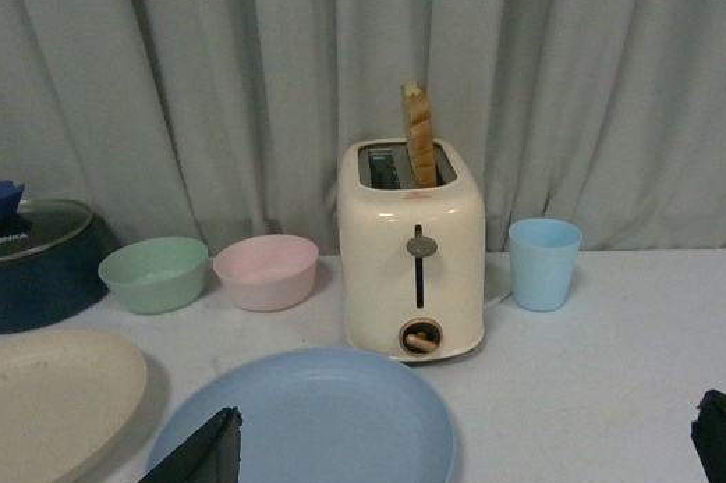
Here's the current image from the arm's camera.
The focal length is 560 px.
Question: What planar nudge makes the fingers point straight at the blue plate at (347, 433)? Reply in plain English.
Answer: 5.1 centimetres left and 25.9 centimetres down to line up with the blue plate.

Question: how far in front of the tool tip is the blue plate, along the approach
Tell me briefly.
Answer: I'd say 25.4 centimetres.

